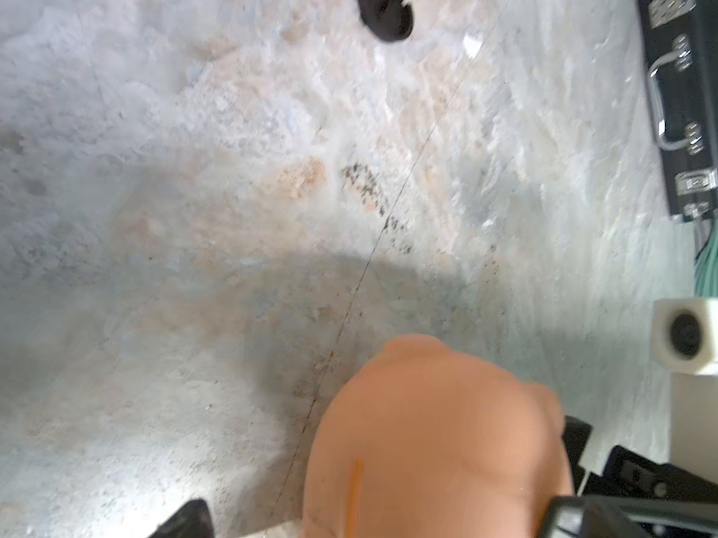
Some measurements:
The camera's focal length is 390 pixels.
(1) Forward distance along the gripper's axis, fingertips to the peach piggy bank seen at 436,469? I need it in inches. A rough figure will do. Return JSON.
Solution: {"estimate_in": 1}
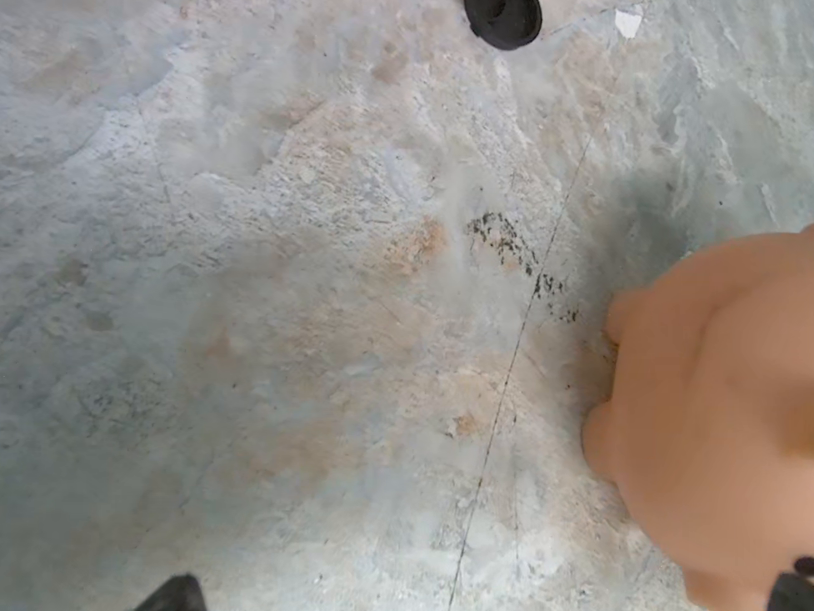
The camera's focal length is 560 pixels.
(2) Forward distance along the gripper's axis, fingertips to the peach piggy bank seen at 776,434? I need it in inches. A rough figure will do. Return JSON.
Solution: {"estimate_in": 2}
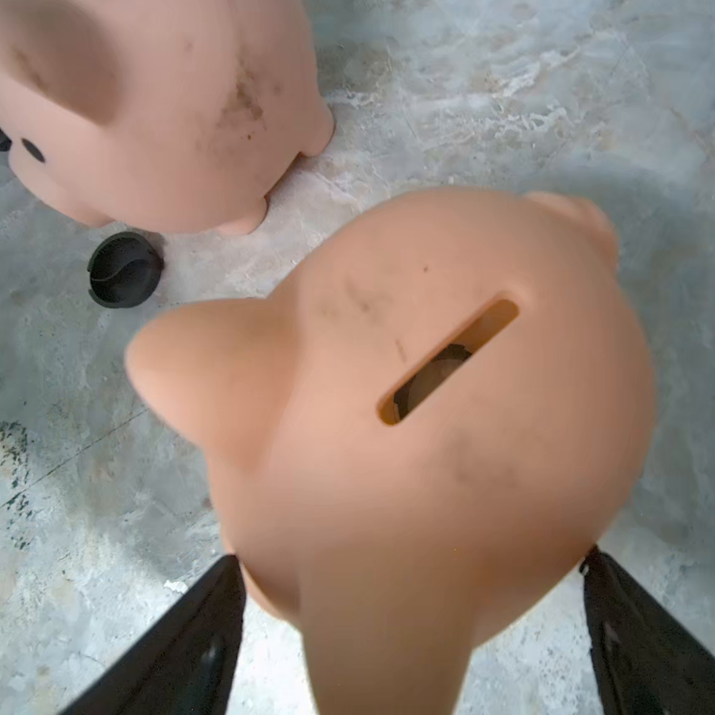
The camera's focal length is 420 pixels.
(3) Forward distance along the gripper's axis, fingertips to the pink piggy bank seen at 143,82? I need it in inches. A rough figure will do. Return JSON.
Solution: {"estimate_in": 3}
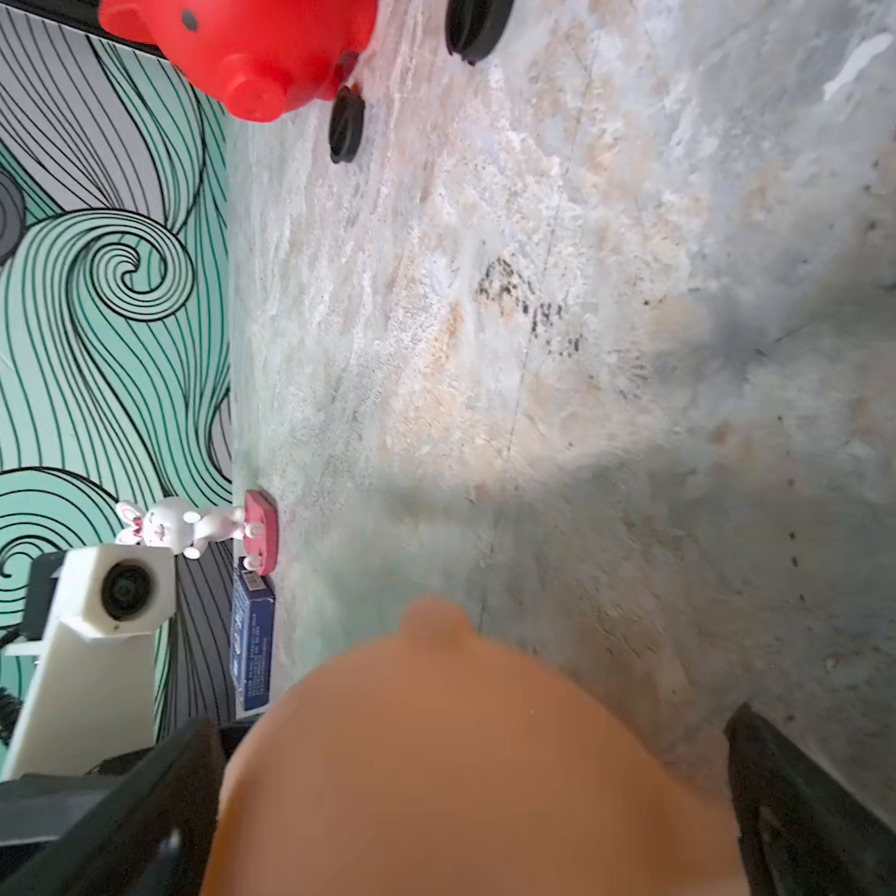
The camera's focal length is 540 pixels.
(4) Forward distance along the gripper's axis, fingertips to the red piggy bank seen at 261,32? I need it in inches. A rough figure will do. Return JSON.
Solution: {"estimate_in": 9}
